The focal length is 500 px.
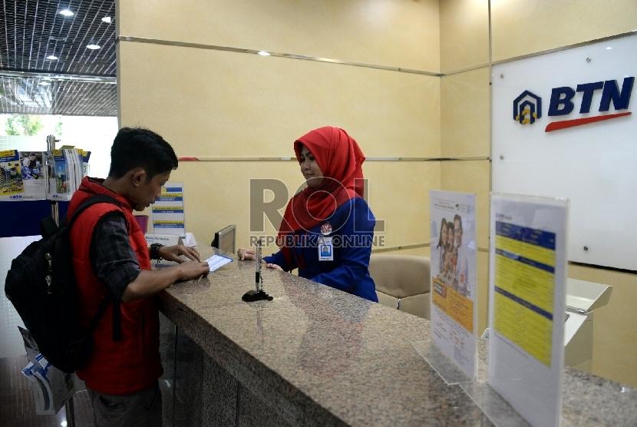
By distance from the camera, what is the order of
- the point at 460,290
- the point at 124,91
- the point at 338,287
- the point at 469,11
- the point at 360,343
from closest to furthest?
1. the point at 460,290
2. the point at 360,343
3. the point at 338,287
4. the point at 124,91
5. the point at 469,11

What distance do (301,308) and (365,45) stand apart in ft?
10.5

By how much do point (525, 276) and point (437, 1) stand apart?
14.4 ft

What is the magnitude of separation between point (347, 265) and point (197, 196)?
5.55 ft

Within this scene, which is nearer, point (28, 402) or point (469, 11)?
point (28, 402)

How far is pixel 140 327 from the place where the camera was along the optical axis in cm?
177

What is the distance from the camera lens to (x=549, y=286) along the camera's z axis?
0.74m

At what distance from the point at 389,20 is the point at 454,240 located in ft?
12.5

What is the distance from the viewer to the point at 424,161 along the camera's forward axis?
4637 mm

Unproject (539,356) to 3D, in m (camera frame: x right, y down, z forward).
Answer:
(0.34, 0.22, 0.77)

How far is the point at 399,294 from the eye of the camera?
2.97 m

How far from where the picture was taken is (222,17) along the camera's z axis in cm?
355

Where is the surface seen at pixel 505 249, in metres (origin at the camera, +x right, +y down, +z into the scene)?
(0.32, 0.06, 0.86)

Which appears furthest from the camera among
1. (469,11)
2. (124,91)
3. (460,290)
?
(469,11)

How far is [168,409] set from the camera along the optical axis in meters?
2.30

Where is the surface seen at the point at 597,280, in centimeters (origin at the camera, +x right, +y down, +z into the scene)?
(199, 48, 354)

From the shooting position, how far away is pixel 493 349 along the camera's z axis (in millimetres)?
904

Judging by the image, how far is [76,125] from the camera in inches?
151

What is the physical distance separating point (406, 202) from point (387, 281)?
1.67 m

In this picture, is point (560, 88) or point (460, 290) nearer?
point (460, 290)

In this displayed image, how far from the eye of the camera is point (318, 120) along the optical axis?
3.98 metres

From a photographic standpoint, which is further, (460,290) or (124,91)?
(124,91)

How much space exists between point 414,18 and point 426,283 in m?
2.73
